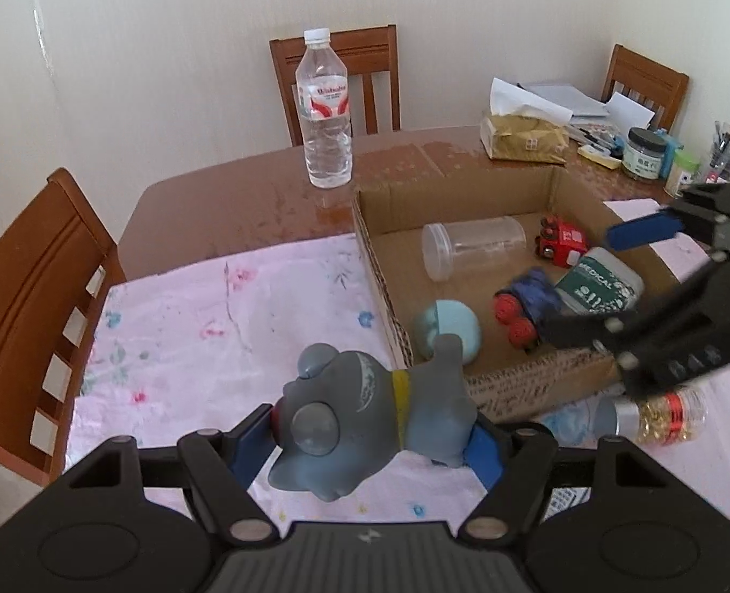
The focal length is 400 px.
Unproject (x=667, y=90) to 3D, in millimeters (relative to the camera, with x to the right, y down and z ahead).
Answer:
(1031, -727, 939)

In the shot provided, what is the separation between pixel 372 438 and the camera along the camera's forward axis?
120 millimetres

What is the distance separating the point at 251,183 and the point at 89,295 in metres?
0.294

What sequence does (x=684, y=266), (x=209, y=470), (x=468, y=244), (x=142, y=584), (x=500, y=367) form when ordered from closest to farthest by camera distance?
1. (x=142, y=584)
2. (x=209, y=470)
3. (x=500, y=367)
4. (x=468, y=244)
5. (x=684, y=266)

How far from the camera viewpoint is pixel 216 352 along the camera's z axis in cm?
34.1

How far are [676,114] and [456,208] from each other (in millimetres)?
1206

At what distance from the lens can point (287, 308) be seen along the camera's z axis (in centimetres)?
37.4

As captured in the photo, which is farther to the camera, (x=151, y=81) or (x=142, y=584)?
(x=151, y=81)

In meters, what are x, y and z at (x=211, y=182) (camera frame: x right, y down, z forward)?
(-0.247, -0.187, 0.598)

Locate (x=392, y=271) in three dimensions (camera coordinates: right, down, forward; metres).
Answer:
(0.027, -0.024, 0.389)

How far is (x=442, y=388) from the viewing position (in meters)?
0.127

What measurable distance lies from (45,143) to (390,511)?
1.536 m

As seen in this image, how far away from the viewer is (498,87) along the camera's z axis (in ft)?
1.711

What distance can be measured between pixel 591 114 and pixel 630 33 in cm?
52.8

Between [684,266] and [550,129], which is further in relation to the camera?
[550,129]

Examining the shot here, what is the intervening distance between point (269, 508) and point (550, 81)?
1642mm

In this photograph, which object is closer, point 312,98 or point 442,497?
point 442,497

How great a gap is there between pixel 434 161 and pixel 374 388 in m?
0.528

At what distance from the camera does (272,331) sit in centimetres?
35.4

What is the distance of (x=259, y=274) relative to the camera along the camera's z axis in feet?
1.353

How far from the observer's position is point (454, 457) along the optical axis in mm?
125

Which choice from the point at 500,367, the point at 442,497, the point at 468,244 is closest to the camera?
the point at 442,497

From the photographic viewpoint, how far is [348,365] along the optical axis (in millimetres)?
129
